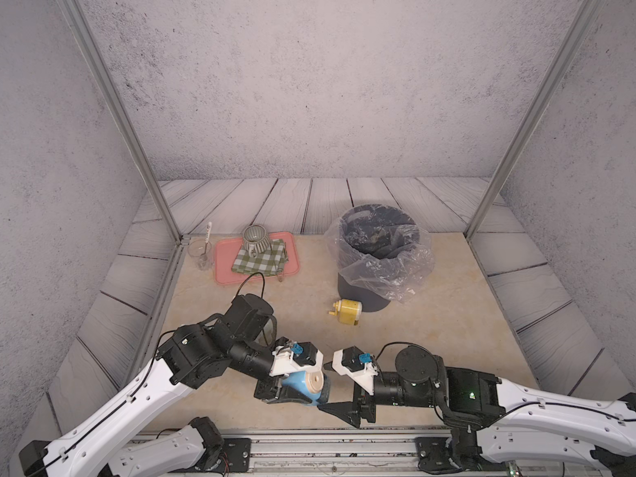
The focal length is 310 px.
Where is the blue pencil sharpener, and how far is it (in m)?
(311, 383), 0.556 m
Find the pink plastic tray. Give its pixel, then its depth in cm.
(227, 249), 118.8 cm
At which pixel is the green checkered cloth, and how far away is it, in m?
(273, 261), 1.132 m
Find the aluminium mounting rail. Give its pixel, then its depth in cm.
(231, 454), 74.3 cm
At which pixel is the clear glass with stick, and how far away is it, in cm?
(201, 249), 112.6 cm
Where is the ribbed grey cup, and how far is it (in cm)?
(256, 242), 111.2 cm
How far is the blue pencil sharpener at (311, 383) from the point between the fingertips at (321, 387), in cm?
5.0
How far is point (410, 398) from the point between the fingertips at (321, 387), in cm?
16.6
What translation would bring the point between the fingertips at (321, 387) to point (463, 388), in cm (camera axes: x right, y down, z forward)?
22.2, -4.2, -10.4
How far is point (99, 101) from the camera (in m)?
0.825
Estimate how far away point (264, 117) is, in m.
0.923
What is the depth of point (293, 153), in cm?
101.2
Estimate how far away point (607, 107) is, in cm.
69.3
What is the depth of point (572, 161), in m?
0.787
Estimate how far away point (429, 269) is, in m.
0.801
